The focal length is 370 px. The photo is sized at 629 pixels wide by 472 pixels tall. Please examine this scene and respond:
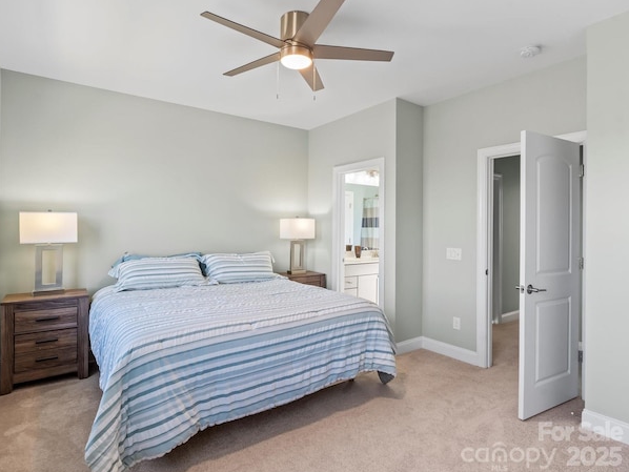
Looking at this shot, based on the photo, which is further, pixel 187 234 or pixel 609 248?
pixel 187 234

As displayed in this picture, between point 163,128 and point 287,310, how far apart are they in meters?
2.61

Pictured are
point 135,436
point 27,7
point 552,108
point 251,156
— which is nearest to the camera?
point 135,436

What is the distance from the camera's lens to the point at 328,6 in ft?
5.81

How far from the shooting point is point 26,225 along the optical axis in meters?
2.95

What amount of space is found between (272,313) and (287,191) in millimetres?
2680

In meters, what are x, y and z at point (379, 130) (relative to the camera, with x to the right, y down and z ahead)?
(0.70, -1.14, 3.99)

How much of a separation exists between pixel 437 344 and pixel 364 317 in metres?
1.55

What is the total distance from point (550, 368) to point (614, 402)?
15.4 inches

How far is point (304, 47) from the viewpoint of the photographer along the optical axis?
2.19 m

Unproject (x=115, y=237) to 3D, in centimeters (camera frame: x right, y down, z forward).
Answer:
(-200, 1, 369)

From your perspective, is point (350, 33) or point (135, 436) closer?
point (135, 436)

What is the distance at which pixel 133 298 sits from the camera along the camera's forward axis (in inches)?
115

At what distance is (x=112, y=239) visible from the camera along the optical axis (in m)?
3.67

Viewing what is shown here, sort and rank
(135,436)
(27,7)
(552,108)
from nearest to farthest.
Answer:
1. (135,436)
2. (27,7)
3. (552,108)

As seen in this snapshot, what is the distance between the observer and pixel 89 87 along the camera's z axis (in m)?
3.53

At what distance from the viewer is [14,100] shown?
3.21 m

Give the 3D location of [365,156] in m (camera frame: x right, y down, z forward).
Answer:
(0.57, -0.90, 4.16)

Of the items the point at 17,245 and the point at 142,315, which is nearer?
the point at 142,315

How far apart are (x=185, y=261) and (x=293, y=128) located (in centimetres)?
237

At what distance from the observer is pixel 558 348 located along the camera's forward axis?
8.88 feet

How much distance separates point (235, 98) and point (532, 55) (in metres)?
2.68

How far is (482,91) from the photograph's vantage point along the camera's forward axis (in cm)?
351
